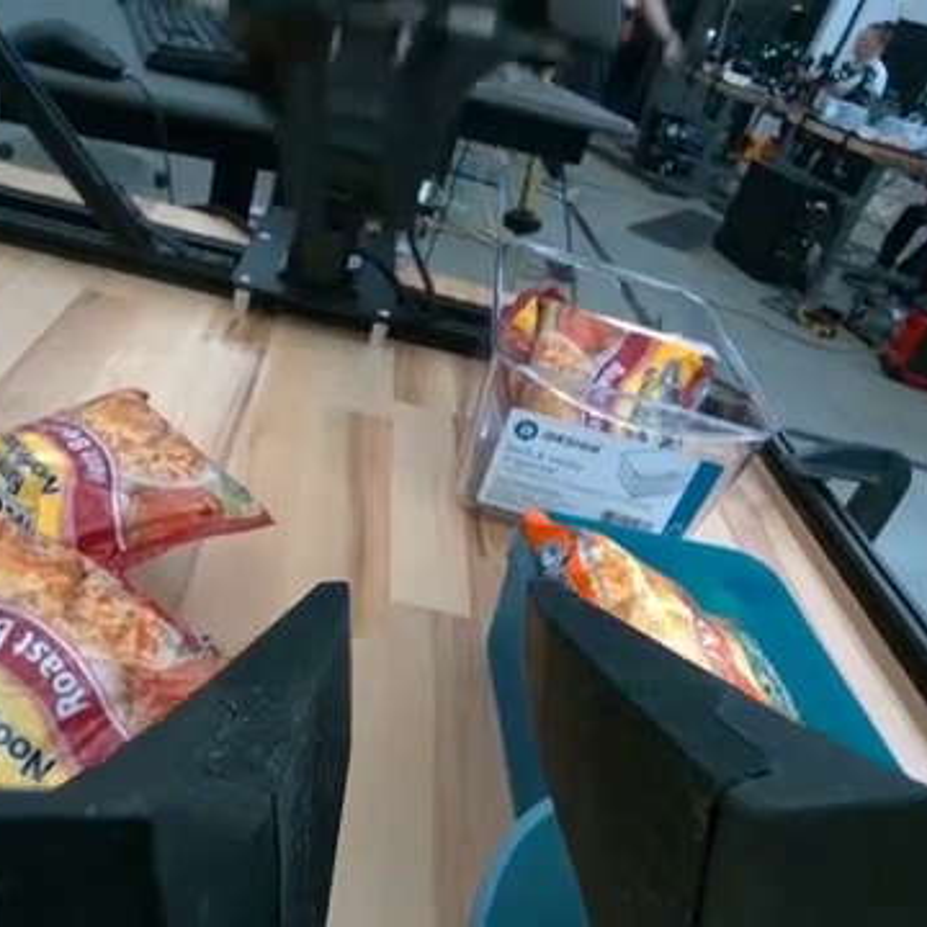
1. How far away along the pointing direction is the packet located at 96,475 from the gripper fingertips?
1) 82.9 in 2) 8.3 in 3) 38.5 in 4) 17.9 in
2
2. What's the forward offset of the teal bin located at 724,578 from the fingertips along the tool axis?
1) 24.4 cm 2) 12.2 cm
1
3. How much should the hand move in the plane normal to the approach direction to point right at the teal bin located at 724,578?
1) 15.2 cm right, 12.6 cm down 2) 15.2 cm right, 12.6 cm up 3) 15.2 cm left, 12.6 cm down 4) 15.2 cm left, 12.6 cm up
1
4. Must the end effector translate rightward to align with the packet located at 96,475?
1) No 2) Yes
1
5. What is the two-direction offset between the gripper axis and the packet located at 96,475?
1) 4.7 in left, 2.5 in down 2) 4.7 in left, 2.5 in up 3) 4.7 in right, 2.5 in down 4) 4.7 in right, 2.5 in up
1
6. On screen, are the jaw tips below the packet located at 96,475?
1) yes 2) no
1
